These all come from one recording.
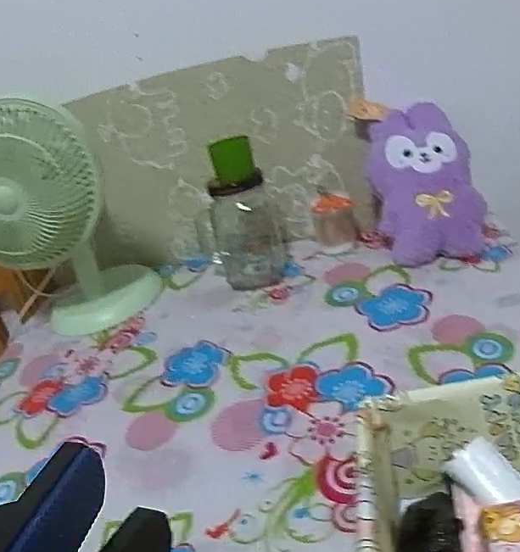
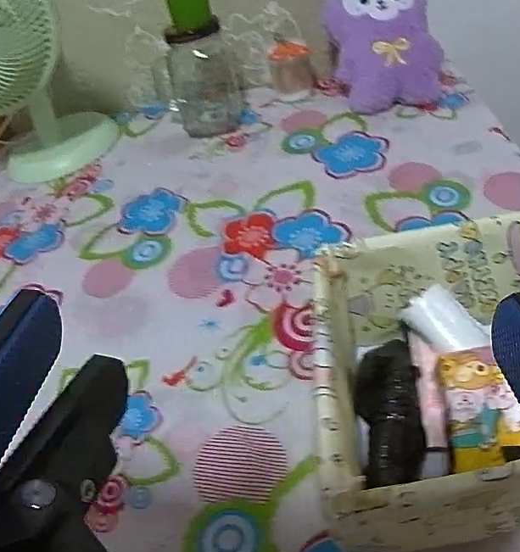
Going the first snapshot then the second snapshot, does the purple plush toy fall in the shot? No
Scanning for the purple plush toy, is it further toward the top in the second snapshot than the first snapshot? Yes
